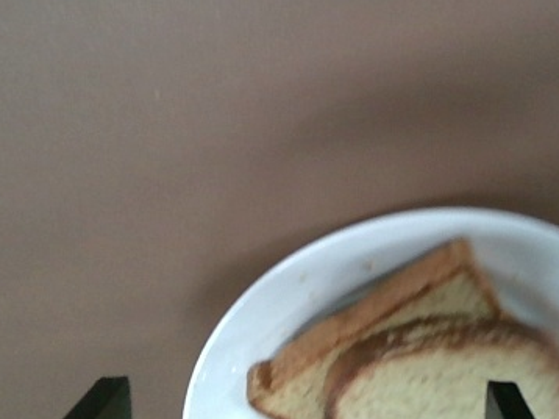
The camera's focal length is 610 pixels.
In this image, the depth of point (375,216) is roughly 26.9 cm.
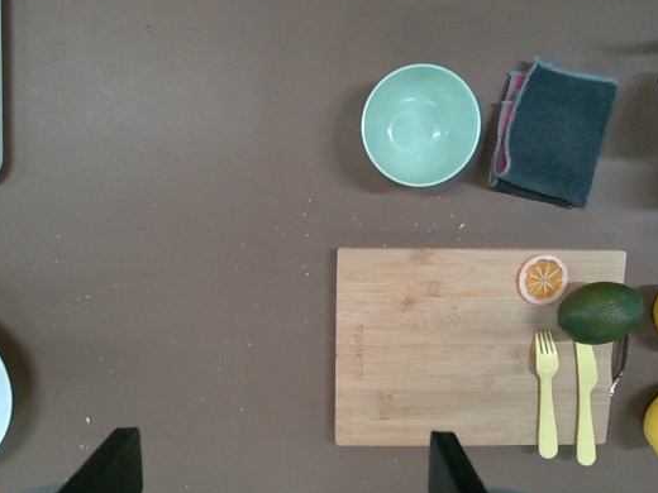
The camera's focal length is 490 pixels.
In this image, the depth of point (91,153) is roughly 54.5 cm.
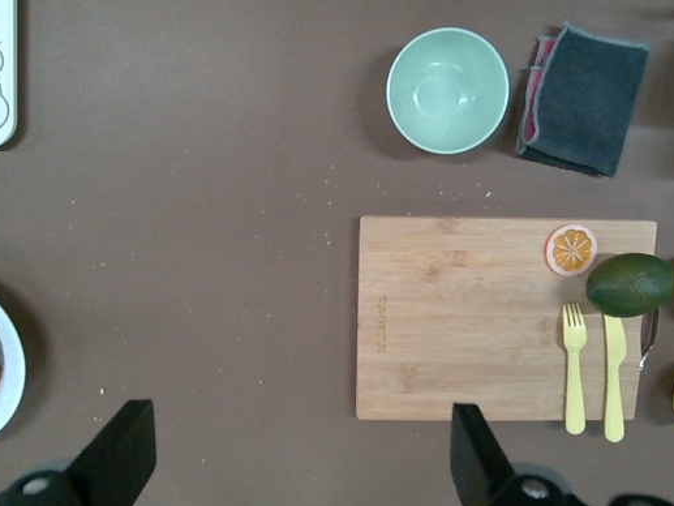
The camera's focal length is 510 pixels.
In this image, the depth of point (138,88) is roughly 53.6 cm.
